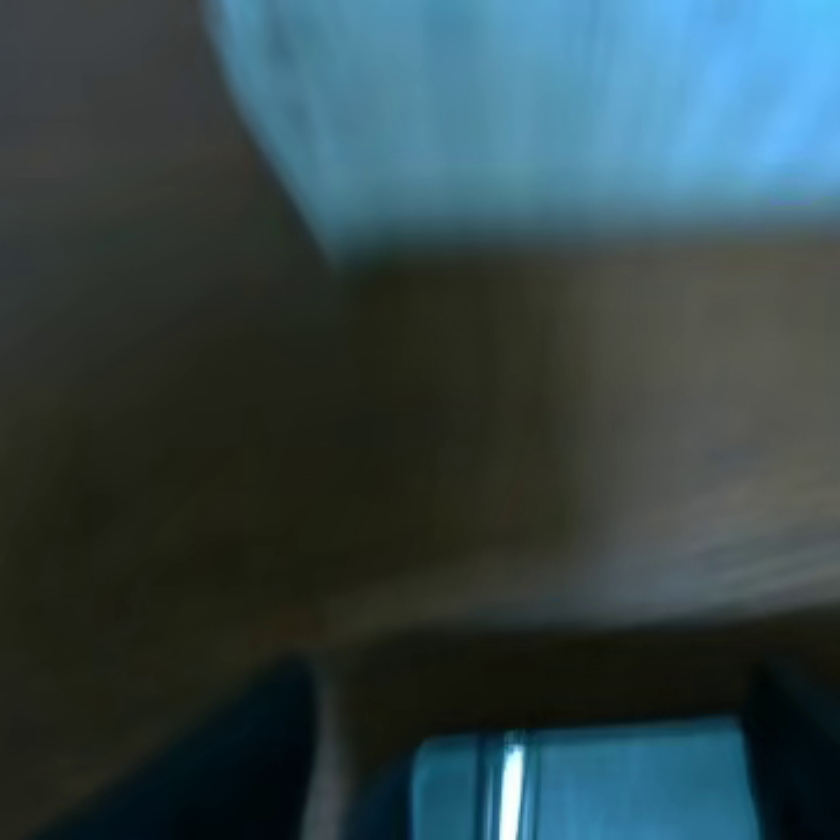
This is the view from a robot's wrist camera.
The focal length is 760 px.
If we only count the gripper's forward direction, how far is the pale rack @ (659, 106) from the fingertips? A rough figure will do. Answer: The pale rack @ (659, 106): 146 mm.
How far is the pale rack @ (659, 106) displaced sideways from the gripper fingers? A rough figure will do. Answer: It's 31 mm to the right.
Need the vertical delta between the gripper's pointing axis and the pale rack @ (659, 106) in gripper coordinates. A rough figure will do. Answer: Target offset 62 mm up.
